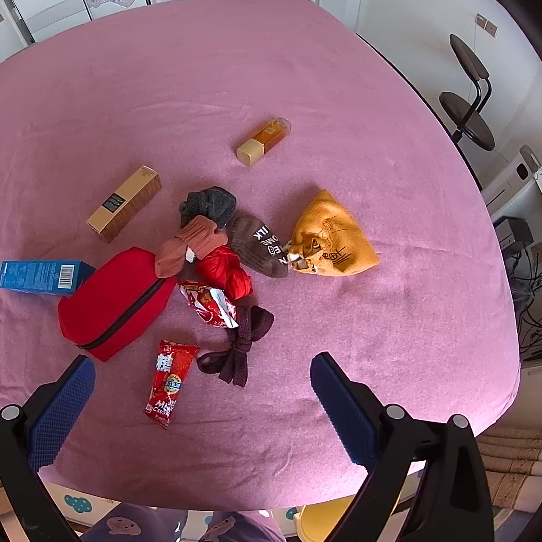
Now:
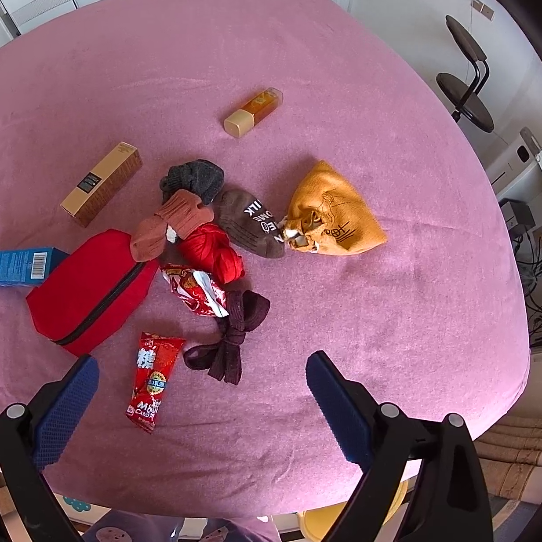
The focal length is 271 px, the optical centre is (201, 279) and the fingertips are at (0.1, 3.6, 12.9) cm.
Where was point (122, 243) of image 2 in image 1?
[145, 261]
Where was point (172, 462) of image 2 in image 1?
[183, 455]
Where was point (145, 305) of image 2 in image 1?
[163, 316]
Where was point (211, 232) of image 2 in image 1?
[224, 254]
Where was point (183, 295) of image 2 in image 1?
[199, 308]
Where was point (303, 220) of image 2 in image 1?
[304, 245]
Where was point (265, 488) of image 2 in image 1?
[266, 481]
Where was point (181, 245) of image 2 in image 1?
[198, 265]
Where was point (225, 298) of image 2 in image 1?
[236, 312]
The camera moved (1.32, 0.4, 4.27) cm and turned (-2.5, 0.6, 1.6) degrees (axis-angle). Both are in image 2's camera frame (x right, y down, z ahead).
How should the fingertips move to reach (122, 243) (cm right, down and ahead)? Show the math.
Match in image 1: (145, 261)
Lens distortion: too large to triangulate
Depth by eye ≈ 27.7 cm
Right of the camera ≈ -8.5 cm
Down from the camera ≈ -3.8 cm
Offset = (right, down, depth) − fingertips = (-8.5, -3.8, 27.7) − (0.1, 3.6, 12.9) = (-8.6, -7.4, 14.8) cm
Is that point where the fingertips would close? no
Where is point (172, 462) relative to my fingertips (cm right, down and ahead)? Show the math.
Match in image 1: (183, 455)
Lens distortion: noticeable, but triangulation still works here
With the camera's turn undone = (183, 455) rotated by (2.5, -0.6, -1.6) degrees = (185, 439)
Shift in y = 439 − 462 = -23 px
Pixels from centre = 439 − 279 = 160 px
Depth = (focal length × move down − pixels from centre × move ahead) / shift = (271 × 0.4 − 160 × 4.27) / (-23) = (108.4 − 683.2) / (-23) = -574.8 / (-23) = 25.0 cm
Right of the camera ≈ -3.3 cm
Down from the camera ≈ 20.3 cm
Offset = (right, down, depth) − fingertips = (-3.3, 20.3, 25.0) − (0.1, 3.6, 12.9) = (-3.4, 16.7, 12.1) cm
Is that point where the fingertips would close? no
